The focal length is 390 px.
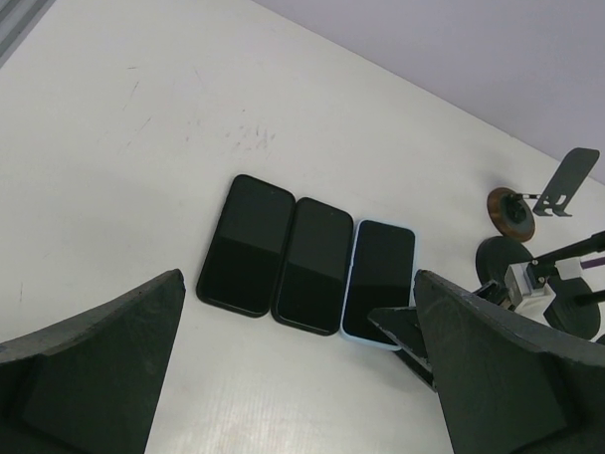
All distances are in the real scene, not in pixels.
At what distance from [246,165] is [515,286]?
0.31 meters

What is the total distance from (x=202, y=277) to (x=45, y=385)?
312 mm

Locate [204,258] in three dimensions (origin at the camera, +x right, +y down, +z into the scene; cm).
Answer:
(-9.9, 3.2, 39.2)

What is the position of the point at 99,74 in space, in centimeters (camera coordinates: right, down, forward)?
(-22.5, -16.9, 43.1)

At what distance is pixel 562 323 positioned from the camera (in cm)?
54.3

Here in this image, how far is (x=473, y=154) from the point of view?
2.075 ft

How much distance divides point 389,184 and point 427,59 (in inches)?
8.89

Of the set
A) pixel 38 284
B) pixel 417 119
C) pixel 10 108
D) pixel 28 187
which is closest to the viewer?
pixel 38 284

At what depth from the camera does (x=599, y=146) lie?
0.69 m

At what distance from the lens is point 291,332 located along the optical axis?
1.302ft

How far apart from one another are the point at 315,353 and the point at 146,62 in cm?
38.5

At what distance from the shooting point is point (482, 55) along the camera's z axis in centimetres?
57.9

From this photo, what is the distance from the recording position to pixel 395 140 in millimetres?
574

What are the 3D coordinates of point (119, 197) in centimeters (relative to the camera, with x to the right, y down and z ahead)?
(-18.0, -2.9, 38.5)

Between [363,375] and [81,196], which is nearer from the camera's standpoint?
[81,196]

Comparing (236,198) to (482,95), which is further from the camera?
(482,95)

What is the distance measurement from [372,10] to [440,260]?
362 millimetres

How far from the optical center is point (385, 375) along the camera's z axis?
1.372ft

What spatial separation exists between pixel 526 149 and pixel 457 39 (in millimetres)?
262

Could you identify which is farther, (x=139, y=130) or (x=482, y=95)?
(x=482, y=95)

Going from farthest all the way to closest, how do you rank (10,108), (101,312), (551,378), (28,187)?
(10,108) → (28,187) → (101,312) → (551,378)

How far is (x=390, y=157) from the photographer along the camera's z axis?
1.824ft

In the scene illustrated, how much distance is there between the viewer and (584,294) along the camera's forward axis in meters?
0.56
